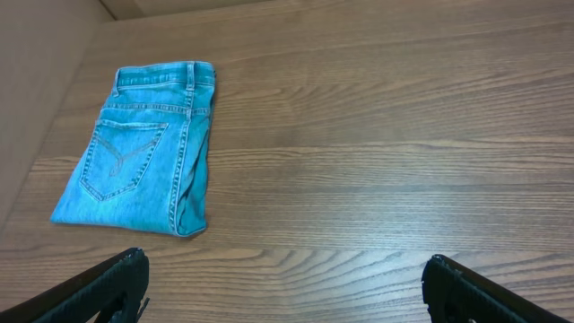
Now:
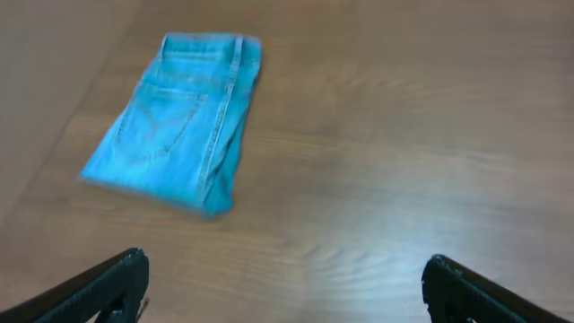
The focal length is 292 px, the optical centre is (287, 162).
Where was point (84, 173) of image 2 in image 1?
[55, 216]
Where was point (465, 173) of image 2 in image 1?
[418, 161]
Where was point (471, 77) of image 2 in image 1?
[412, 70]
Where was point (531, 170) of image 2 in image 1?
[475, 149]
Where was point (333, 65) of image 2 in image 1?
[285, 76]
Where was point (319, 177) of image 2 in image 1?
[285, 185]
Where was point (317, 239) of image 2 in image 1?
[290, 244]
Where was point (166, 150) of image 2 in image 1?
[134, 182]
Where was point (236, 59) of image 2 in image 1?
[190, 85]
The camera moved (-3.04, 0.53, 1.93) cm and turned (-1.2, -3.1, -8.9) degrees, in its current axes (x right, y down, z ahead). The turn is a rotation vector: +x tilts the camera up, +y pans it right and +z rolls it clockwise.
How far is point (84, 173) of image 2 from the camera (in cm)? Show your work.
Match in image 1: (55, 216)
Lens distortion: small
Corrected for the turn = (55, 216) rotated by (1.2, 3.1, 8.9) degrees = (75, 174)
Parallax in x = 75 - 84 = -9 px, too small to triangulate
Depth ≈ 46.3 cm
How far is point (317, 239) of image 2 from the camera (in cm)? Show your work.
Match in image 1: (290, 244)
Lens distortion: small
Corrected for the turn = (290, 244) rotated by (1.2, 3.1, 8.9) degrees = (293, 238)
Parallax in x = 293 - 317 = -24 px
Pixels from centre = 293 - 287 = 6 px
Depth = (focal length · move right - pixels from centre · move ahead) / parallax = (292 · (-3.04) - 6 · 1.93) / (-24) = (-887.68 - 11.58) / (-24) = -899.26 / (-24) = 37.5 cm
